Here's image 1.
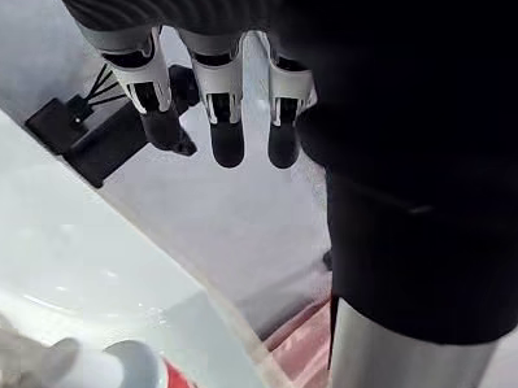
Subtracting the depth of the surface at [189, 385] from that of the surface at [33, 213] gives 247 mm.
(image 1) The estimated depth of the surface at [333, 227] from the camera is 69 mm.
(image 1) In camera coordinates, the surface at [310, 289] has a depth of 835 mm.
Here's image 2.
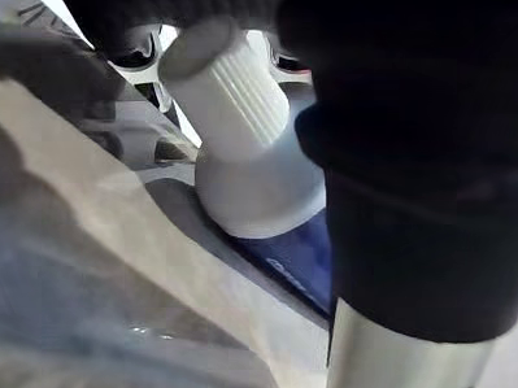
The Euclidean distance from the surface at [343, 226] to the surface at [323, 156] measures 14 mm.
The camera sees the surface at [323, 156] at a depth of 59 mm.
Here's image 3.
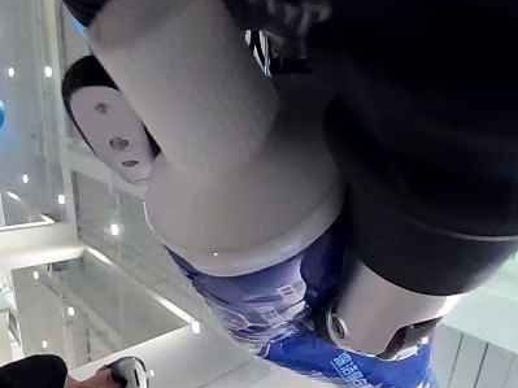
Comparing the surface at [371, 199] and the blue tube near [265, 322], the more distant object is the blue tube near [265, 322].
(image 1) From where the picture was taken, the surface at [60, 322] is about 395 mm away.
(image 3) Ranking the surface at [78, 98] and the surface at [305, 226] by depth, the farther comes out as the surface at [78, 98].
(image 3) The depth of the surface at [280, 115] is 77 mm.
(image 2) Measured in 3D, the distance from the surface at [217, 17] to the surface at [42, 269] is 59 mm.
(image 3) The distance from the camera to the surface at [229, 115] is 75 mm.
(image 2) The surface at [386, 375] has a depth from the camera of 75 mm.
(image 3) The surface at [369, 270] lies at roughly 76 mm from the camera.
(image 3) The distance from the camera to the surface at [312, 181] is 74 mm.
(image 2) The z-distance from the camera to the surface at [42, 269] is 74 mm.
